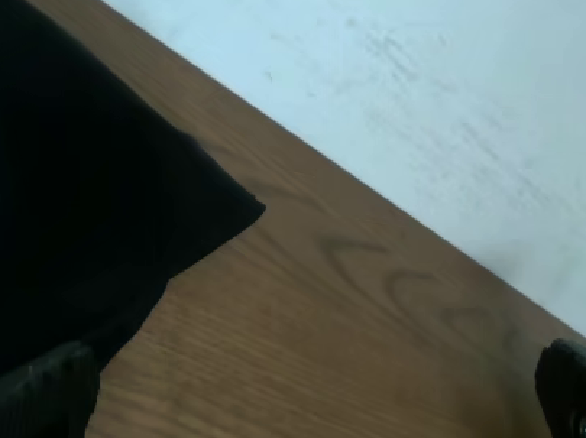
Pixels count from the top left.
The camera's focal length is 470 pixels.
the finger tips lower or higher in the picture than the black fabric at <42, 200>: lower
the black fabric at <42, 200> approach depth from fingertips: 14.6cm
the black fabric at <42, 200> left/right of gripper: left
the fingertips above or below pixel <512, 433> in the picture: above
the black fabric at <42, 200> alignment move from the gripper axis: left 14.4cm, then down 3.5cm
